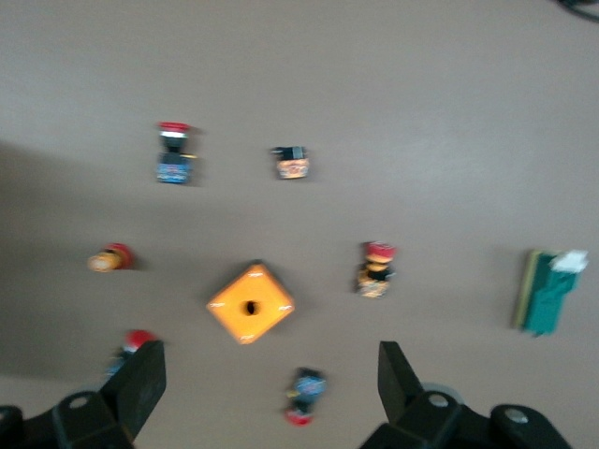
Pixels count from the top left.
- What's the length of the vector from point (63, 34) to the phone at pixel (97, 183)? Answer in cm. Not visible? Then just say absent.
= absent
- What distance separates point (461, 138) from the camera? Answer in cm.
= 50.2
- Let me know the depth of the orange cube. Answer in cm. Not visible? Then just say absent.
= 47.9
